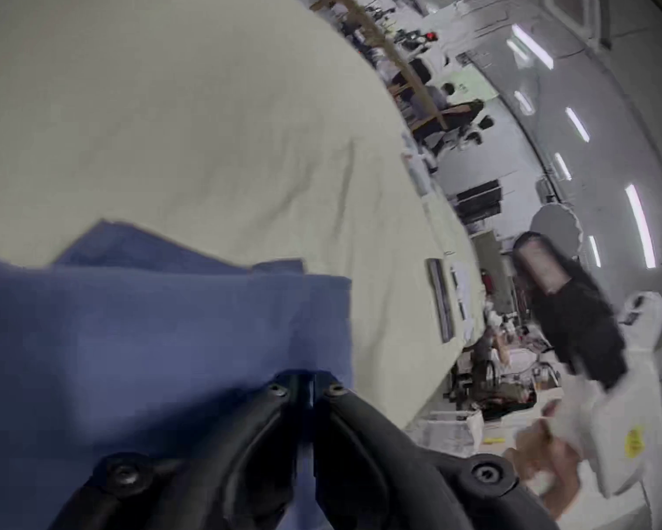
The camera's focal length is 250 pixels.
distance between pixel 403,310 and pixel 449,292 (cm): 26.9
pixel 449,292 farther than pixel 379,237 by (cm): 20.9
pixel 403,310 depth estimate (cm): 32.1
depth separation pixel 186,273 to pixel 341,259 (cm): 11.8
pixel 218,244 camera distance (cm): 14.0
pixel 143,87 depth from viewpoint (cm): 11.1
